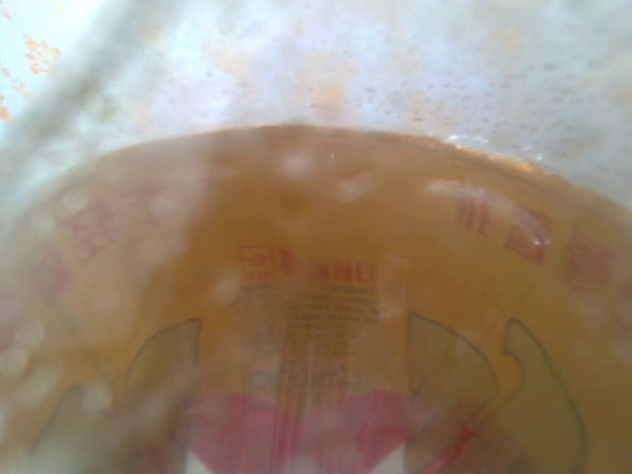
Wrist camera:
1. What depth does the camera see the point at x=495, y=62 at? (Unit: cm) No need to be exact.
27 cm
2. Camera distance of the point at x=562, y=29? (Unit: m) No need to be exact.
0.24 m
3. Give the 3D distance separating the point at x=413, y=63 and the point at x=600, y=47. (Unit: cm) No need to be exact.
12 cm
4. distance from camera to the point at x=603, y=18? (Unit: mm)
235 mm
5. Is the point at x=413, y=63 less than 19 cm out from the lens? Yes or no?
No
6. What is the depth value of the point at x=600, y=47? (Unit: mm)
245 mm
